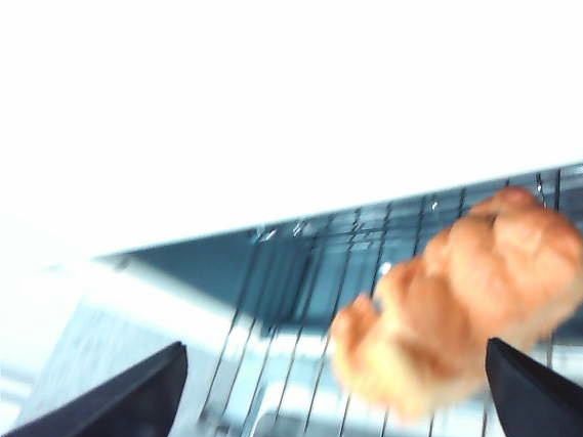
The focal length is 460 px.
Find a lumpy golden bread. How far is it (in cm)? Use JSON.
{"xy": [506, 273], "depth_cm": 16.1}
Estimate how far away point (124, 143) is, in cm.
15.4
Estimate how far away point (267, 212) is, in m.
0.126
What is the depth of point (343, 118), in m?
0.107
